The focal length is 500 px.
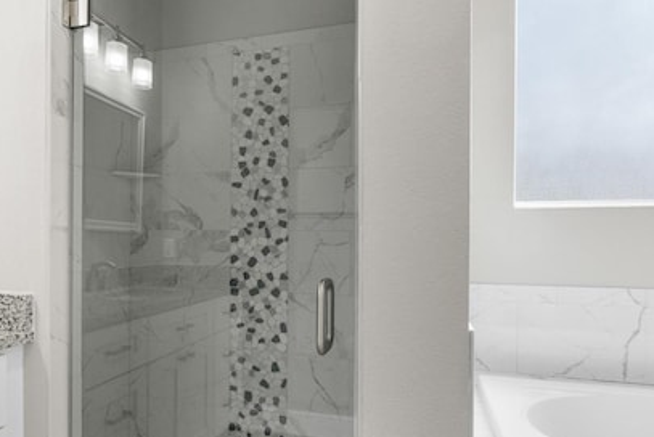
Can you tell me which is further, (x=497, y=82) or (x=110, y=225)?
(x=497, y=82)

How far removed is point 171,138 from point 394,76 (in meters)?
0.59

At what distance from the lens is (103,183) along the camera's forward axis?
4.50ft

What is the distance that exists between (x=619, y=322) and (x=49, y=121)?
232 centimetres

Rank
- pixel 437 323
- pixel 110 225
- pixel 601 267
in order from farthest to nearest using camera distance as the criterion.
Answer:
pixel 601 267, pixel 110 225, pixel 437 323

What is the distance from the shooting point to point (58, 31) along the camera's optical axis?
4.57 ft

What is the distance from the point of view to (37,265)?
1.33 meters

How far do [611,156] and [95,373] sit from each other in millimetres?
2238

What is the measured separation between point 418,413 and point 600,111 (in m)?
1.81

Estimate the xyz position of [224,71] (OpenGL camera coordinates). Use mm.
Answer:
(-271, 377, -1312)

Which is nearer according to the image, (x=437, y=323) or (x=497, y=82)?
(x=437, y=323)

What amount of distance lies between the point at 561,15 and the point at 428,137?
65.2 inches

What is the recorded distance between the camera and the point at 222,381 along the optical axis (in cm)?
127

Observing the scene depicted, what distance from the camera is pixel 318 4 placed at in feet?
4.16

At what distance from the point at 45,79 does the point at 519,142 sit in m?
1.99

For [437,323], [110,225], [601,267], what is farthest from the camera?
[601,267]

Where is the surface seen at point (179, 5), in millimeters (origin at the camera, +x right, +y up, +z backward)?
(-395, 558, -1340)

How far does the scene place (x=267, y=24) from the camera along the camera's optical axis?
4.22 feet

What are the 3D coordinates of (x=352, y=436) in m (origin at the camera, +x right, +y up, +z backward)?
(0.06, -0.53, -1.18)

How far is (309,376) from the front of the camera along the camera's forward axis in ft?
4.03

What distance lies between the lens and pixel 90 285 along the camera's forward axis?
136 cm

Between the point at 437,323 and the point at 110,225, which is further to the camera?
the point at 110,225

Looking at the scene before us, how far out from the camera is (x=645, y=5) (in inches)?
92.4
